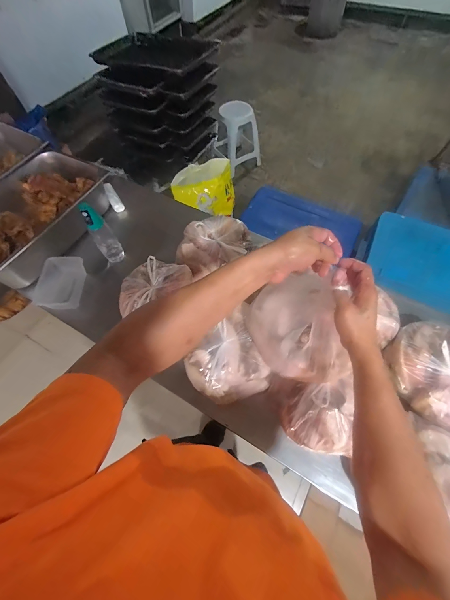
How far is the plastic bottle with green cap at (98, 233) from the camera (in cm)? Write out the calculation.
Endpoints: (81, 203), (120, 262)
Actual span ≈ 22.6 cm
Apparent span = sqrt((120 - 81)^2 + (262 - 203)^2) = 71 px
Focal length ≈ 260 px
Distance from the camera = focal length * actual span / apparent span = 260 * 22.6 / 71 = 82.8 cm
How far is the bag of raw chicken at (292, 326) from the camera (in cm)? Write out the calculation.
Endpoints: (307, 270), (306, 382)
Actual span ≈ 21.7 cm
Apparent span = sqrt((307 - 306)^2 + (382 - 270)^2) = 112 px
Distance from the camera = focal length * actual span / apparent span = 260 * 21.7 / 112 = 50.4 cm
